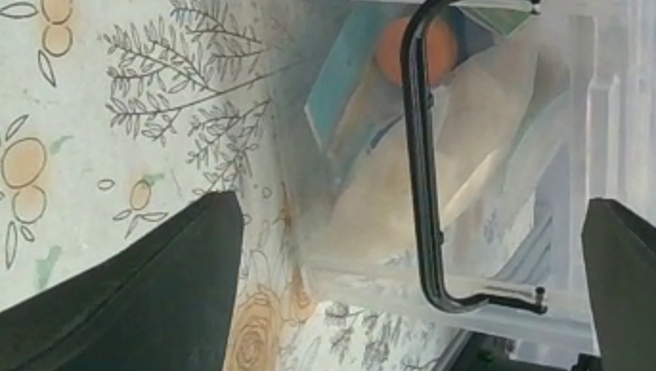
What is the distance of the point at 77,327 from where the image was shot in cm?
9.2

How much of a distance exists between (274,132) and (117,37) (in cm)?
9.0

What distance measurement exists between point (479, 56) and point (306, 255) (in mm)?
108

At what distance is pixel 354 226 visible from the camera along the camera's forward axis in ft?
0.990

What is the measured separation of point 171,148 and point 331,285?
102 mm

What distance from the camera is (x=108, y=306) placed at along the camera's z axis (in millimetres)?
97

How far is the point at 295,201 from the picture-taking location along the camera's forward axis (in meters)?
0.310

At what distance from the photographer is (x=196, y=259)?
124 millimetres

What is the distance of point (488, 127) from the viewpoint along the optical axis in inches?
10.06

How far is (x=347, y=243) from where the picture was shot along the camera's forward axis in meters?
0.306

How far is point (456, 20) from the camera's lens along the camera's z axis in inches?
9.67

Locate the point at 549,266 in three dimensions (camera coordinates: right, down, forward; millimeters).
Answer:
(71, 26, 257)

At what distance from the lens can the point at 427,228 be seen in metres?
0.254

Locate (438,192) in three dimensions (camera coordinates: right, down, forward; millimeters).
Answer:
(38, 2, 275)

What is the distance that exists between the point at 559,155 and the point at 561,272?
40 millimetres

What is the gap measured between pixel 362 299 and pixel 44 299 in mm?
220

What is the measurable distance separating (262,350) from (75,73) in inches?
5.49

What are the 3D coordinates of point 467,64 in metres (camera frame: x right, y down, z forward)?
(0.044, -0.038, 0.254)
